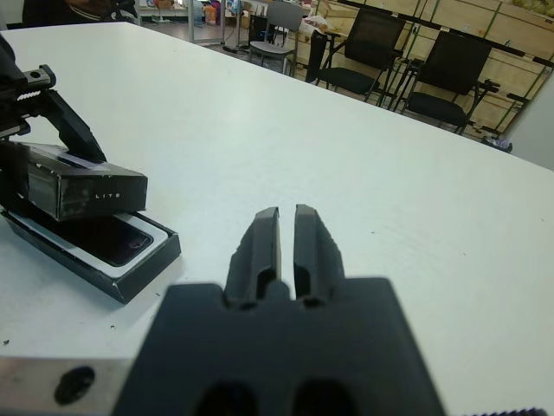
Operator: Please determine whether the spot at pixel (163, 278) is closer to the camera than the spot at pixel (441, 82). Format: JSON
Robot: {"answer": true}
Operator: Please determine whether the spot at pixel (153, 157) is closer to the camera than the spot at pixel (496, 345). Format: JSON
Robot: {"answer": false}
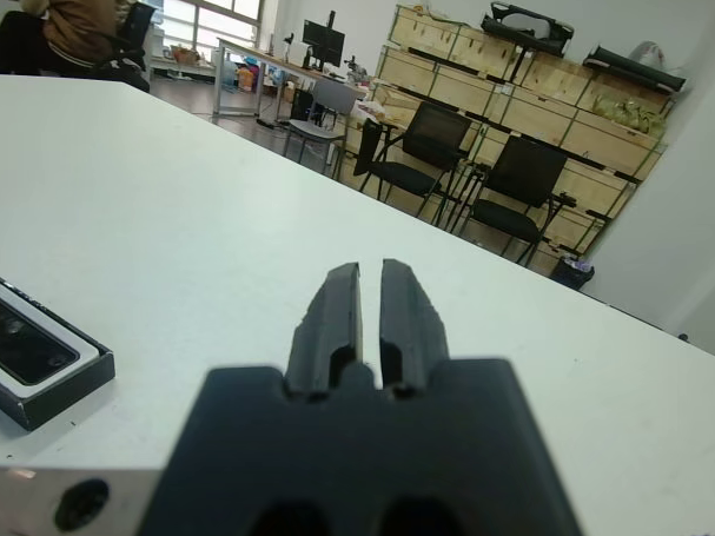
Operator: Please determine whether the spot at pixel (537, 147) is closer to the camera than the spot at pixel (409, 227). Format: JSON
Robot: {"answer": false}
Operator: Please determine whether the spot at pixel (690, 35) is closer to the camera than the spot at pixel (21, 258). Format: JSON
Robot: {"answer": false}
